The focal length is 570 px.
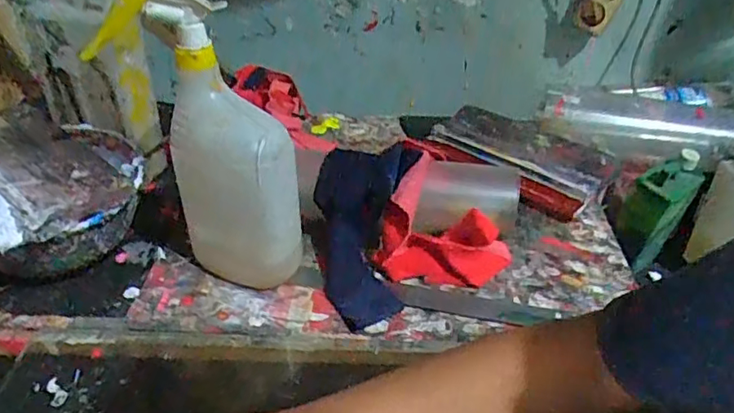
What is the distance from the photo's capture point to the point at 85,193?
0.457 meters

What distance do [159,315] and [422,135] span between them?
0.397m

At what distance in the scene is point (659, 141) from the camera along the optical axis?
34.47 inches

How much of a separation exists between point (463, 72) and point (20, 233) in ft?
2.711

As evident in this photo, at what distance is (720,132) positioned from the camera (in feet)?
2.810

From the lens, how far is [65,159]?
1.585ft

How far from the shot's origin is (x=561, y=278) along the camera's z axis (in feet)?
1.735

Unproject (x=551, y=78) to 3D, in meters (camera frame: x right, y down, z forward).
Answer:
(0.388, -0.268, 1.203)

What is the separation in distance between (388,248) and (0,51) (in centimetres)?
56.7

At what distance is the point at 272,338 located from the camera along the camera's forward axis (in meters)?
0.476

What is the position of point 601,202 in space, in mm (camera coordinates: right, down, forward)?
(247, -5, 603)

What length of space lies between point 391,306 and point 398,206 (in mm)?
88

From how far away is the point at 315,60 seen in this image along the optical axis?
3.291 ft

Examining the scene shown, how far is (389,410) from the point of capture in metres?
0.356

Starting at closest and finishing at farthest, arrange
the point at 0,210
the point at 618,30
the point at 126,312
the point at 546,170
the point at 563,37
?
the point at 0,210
the point at 126,312
the point at 546,170
the point at 563,37
the point at 618,30

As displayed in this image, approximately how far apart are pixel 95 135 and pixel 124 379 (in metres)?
0.236

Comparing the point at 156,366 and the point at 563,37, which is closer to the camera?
the point at 156,366

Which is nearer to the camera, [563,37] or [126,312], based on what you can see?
[126,312]

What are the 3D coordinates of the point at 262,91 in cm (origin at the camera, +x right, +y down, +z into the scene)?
(-12.7, -13.9, 69.3)

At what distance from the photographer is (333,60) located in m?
1.001

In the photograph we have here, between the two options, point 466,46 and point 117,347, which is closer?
point 117,347

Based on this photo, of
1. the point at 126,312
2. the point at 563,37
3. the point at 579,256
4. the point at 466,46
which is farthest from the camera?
the point at 563,37

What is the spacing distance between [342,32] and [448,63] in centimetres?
22.4
